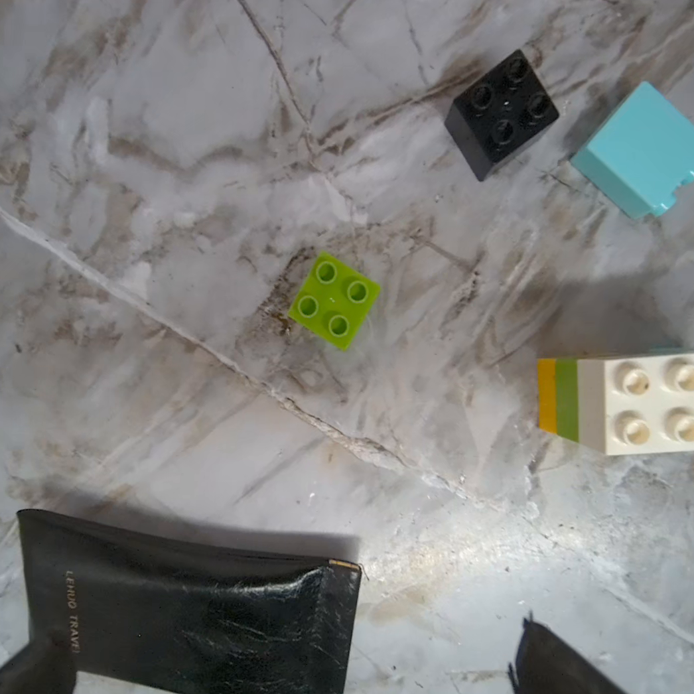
If this photo were flipped upside down, would the black four-stud brick @ 501,112 appear below the lime four-stud brick @ 334,302?
yes

Spin the picture half a turn in its own plane. Which side of the light-blue brick @ 642,152 is the black four-stud brick @ 501,112 on then, left or right?
right

Suppose the black four-stud brick @ 501,112 gets flicked horizontally so it crosses the whole picture before leaving. Does it go right or left?
left

In top-left-origin pixel coordinates, would checking whether the y of the light-blue brick @ 642,152 exceeds the y of the black pouch return true?
no

If the black pouch were pushed straight away from the lime four-stud brick @ 334,302, which way would it move from the camera's view, left or right?
left

